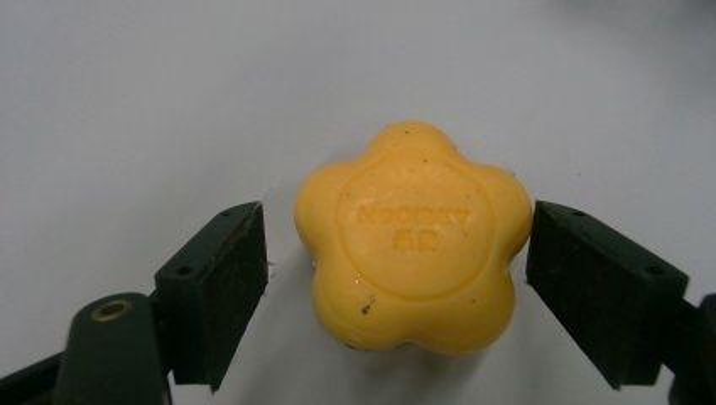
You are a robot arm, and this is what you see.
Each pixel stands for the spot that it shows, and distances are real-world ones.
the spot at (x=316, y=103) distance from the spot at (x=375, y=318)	91 millimeters
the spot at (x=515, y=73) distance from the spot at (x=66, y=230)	179 millimeters
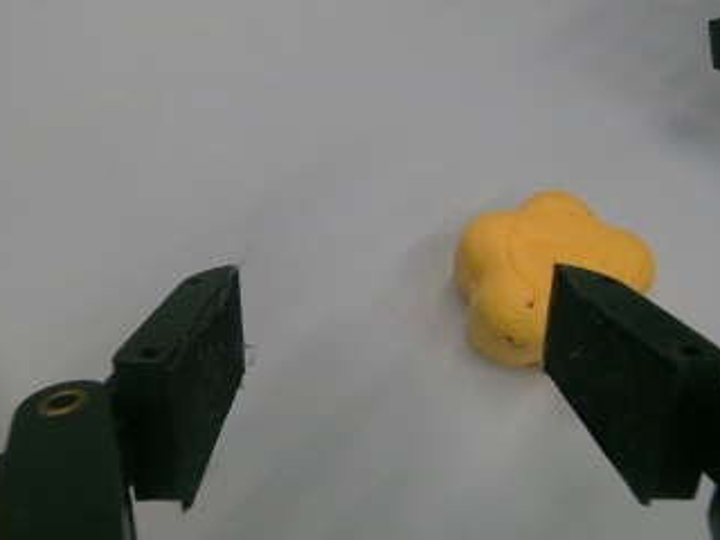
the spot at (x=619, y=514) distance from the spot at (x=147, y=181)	220 millimeters
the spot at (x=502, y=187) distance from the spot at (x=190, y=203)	138 millimeters
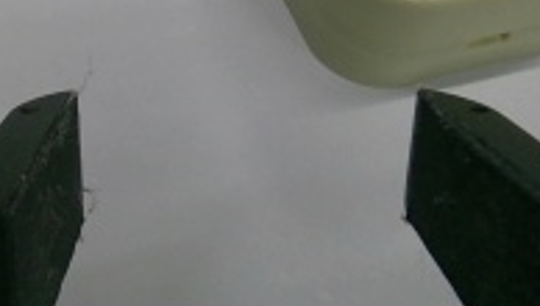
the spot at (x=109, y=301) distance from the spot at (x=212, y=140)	48 millimeters
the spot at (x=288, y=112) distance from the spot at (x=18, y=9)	84 millimeters
